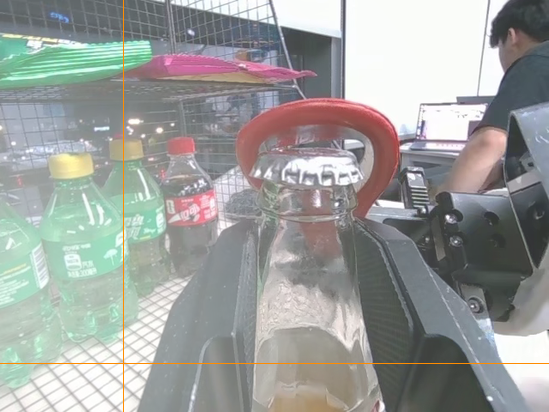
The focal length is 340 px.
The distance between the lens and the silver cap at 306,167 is 3.3 inches.
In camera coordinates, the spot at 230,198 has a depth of 25.6 inches.
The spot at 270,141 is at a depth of 3.7 inches.
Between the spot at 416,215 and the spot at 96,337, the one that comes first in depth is the spot at 416,215.
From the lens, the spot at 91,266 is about 10.5 inches away.
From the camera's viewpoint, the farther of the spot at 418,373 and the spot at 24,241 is the spot at 24,241.
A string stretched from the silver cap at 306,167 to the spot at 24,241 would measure 9.8 inches.
